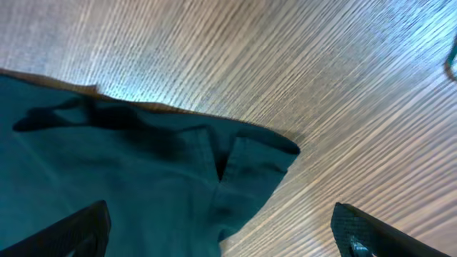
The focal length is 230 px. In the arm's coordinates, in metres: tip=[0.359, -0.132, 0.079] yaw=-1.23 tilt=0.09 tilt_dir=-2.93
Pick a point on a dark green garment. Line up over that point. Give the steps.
Dark green garment: at (184, 170)
Where the gripper would land: (228, 115)
Error right in the picture: about -0.035 m
Error up in the picture: about -0.052 m
Picture right, in the arm's axes = (cos(yaw), sin(yaw)) = (cos(-1.23), sin(-1.23)) = (0.334, -0.942)
Picture up, in the arm's axes = (-sin(yaw), cos(yaw)) = (0.942, 0.334)
Move = error right * picture right + error up * picture up = -0.035 * (0.334, -0.942) + (-0.052) * (0.942, 0.334) = (-0.061, 0.016) m
New position = tip + move = (0.359, -0.132) + (-0.061, 0.016) = (0.298, -0.116) m
Distance to move = sqrt((-0.061)^2 + 0.016^2) = 0.063 m
Lined up to begin with (within 0.02 m)? 0.063 >= 0.02, so no
